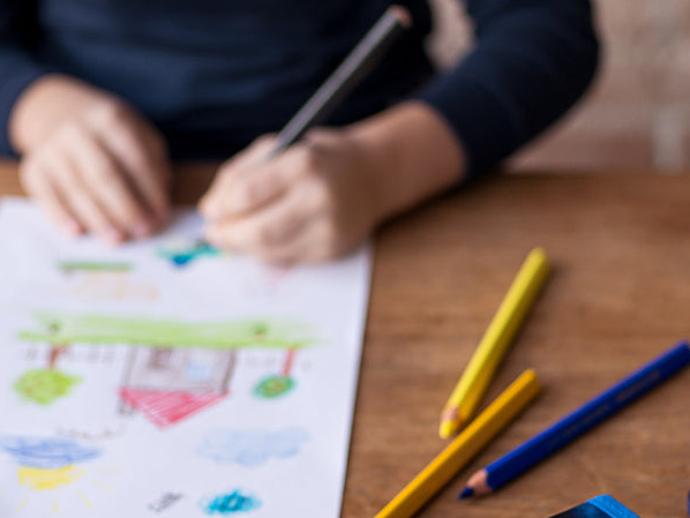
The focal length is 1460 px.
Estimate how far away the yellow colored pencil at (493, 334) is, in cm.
70.3
